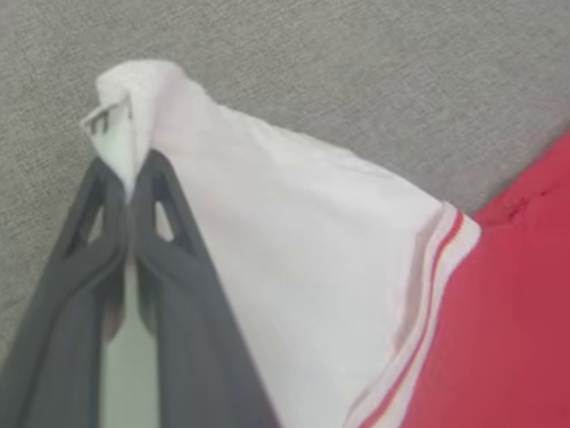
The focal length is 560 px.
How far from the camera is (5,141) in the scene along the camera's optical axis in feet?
0.635

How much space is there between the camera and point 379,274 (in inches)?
8.61

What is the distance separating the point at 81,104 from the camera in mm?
206

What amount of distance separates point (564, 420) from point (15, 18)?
0.837 ft

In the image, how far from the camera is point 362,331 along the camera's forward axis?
0.214 m

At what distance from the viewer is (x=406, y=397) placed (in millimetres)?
216

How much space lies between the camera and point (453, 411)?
0.702 feet

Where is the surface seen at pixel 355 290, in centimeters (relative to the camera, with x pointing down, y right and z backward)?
(2.6, 2.4, -21.4)

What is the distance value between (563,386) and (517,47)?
142 mm

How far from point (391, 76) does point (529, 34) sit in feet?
0.249

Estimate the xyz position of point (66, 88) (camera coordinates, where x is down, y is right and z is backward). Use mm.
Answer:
(-49, -85, -207)

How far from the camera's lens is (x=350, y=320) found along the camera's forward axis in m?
0.212

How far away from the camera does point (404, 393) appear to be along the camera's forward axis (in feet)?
0.709

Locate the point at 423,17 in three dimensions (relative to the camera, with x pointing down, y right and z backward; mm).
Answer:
(-90, 63, -263)

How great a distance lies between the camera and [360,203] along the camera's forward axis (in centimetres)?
21.4

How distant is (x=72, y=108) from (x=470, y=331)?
16.7 centimetres

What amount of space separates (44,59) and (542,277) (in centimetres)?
21.0

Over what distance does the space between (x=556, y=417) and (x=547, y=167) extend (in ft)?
0.307
